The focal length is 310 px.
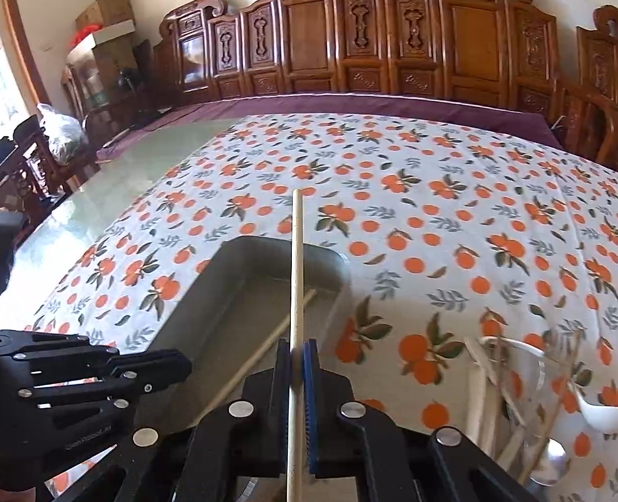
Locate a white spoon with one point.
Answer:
[606, 417]

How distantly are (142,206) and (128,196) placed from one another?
86mm

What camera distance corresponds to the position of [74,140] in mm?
1317

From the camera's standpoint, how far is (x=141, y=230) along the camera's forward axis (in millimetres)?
423

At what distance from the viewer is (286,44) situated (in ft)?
3.88

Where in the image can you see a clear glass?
(527, 376)

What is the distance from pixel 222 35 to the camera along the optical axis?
1272 mm

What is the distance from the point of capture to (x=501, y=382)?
19.0cm

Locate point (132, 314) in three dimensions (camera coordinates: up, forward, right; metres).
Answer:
(-0.069, 0.301, -0.201)

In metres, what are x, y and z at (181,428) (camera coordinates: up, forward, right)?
(-0.142, 0.201, -0.102)

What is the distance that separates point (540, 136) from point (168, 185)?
106.8cm

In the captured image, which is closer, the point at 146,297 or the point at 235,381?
the point at 235,381

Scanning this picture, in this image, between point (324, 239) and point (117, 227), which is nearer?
point (324, 239)

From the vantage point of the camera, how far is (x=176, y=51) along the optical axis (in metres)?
1.42

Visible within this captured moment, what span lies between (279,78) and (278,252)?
130.8 cm

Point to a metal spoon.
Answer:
[545, 461]

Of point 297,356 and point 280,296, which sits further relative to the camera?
point 280,296

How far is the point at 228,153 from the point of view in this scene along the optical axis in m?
0.57

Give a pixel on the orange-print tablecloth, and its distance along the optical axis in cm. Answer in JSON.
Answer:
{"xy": [447, 217], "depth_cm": 34.0}

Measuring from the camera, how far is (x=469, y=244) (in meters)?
0.30

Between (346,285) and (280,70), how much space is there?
1.38m
